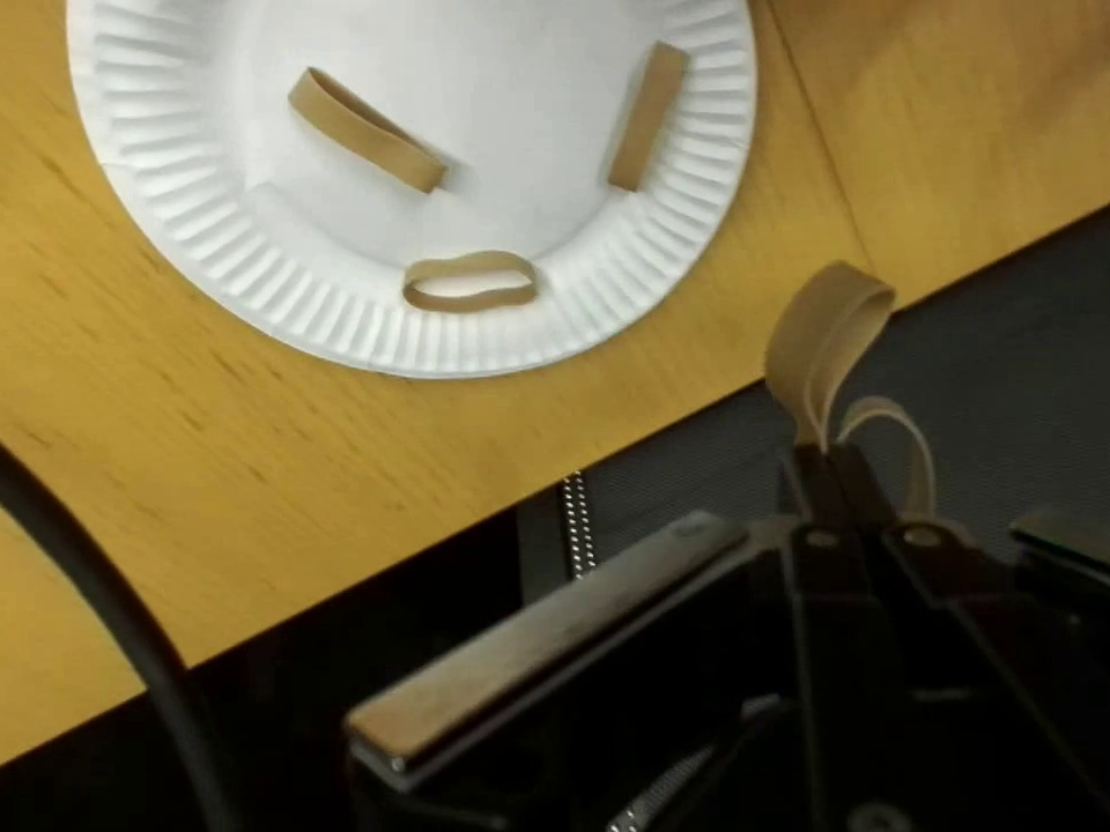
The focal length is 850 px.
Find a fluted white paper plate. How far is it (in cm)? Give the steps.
Pixel: (179, 192)
Edge pixels: (115, 189), (737, 189)
Size in pixels = 737 - 115 = 622 px
Real size: about 22.2 cm
Depth = focal length * real size / size in pixels = 850 * 22.2 / 622 = 30.3 cm
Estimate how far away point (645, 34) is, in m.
0.302
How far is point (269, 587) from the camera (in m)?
0.456
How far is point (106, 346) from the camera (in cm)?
34.6
